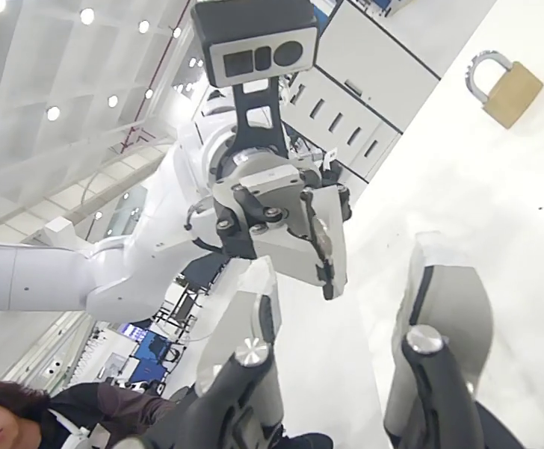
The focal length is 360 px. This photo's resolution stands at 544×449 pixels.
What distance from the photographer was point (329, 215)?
20.4 centimetres

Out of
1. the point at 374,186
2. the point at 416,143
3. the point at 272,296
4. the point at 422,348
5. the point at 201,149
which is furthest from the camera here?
the point at 374,186

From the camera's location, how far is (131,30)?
540.7 cm

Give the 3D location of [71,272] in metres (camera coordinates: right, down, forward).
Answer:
(-0.241, 0.057, 0.454)

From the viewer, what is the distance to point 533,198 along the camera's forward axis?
8.77 inches

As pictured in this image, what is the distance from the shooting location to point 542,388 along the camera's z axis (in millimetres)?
151

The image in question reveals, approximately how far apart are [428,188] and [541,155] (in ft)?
0.454

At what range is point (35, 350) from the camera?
5059 mm

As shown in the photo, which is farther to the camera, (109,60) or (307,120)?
(109,60)

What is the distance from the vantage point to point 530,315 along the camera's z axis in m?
0.179

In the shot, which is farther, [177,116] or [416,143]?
[177,116]

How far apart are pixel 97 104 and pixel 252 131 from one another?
623.1cm

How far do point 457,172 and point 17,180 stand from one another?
5898 millimetres

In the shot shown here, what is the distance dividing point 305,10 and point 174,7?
6698 millimetres

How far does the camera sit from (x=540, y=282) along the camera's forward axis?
183mm

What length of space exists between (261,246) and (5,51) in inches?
188.26

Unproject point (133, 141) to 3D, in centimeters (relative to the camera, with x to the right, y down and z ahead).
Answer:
(-236.4, -146.1, 666.9)

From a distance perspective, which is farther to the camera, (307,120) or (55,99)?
(55,99)

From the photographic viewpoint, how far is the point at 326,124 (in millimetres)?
2528

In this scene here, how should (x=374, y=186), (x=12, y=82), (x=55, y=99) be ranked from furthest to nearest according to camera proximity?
(x=55, y=99)
(x=12, y=82)
(x=374, y=186)

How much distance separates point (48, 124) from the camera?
5026 mm

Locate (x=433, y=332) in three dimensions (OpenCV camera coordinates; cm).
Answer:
(3.9, 2.6, 8.0)

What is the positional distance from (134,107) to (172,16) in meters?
1.598
